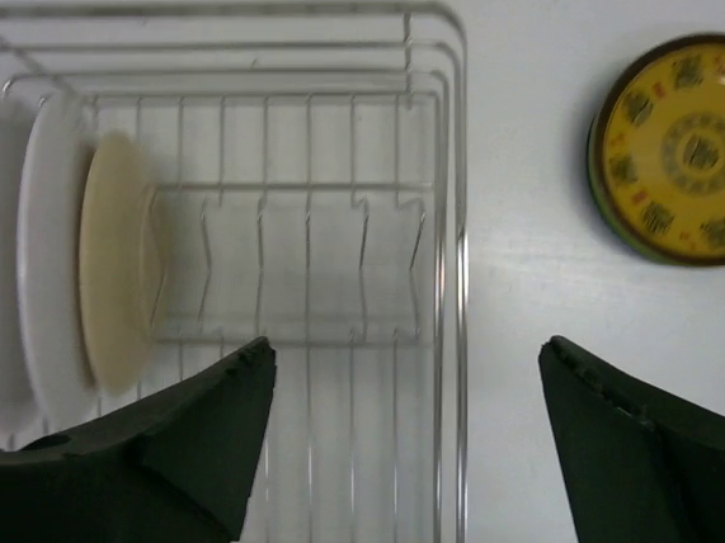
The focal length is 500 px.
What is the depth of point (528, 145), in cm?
35.3
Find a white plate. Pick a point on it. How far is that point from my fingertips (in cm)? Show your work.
Where the fingertips would meet: at (405, 347), depth ≈ 14.9 cm
White plate: at (51, 253), depth ≈ 21.8 cm
Forward = object depth − fingertip depth = 21.8 − 14.9 = 6.9 cm
Right of the fingertips ≈ -15.7 cm
Down from the fingertips ≈ -3.0 cm
Distance = √(forward² + right² + down²) = √(6.9² + (-15.7)² + (-3.0)²) = 17.4 cm
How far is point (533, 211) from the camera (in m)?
0.35
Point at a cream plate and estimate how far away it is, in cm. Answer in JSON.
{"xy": [117, 259], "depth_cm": 25.6}
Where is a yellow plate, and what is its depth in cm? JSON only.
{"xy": [701, 149], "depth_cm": 32.8}
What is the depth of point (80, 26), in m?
0.36
